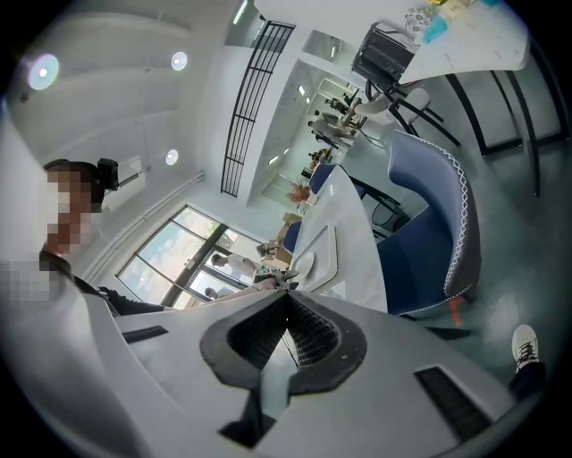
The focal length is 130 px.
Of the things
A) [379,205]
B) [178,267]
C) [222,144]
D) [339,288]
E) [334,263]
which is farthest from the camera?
[222,144]

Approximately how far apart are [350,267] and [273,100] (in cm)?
428.4

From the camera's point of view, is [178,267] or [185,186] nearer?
[178,267]

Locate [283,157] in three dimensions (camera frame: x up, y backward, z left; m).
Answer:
(2.920, -5.650, 0.175)

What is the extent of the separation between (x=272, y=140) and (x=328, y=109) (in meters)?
2.595

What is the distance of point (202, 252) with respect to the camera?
367.4 cm

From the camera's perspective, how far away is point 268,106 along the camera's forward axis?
117.51 inches

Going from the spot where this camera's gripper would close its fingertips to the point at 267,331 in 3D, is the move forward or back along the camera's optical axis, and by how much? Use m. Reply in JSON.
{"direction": "back", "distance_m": 0.028}

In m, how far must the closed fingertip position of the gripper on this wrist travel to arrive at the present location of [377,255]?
0.281

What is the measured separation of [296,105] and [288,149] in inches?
74.97

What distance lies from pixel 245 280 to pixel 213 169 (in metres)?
4.096

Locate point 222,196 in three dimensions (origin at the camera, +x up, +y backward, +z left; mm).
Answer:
(1097, -5044, 2618)

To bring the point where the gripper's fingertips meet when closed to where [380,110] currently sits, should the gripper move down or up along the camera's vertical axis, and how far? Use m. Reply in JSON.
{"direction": "up", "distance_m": 0.956}

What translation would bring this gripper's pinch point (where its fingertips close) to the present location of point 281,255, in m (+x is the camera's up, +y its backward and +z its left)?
(-0.858, -3.739, 0.185)

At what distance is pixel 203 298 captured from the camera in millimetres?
2919

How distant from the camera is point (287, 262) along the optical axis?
3777 millimetres

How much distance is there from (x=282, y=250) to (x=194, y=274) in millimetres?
2627

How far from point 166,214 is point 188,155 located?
2334 mm

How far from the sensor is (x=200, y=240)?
3902mm

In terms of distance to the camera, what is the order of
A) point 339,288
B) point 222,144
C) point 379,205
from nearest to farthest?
point 339,288 < point 379,205 < point 222,144

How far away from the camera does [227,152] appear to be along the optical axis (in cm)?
407.4

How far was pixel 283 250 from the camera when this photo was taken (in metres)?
3.965

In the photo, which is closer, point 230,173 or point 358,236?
point 358,236

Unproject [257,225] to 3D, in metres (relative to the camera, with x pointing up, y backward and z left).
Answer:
(-0.073, -4.886, 1.094)

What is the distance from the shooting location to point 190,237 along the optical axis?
12.445 ft

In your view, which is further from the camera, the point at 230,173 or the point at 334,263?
the point at 230,173

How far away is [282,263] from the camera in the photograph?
378.6 cm
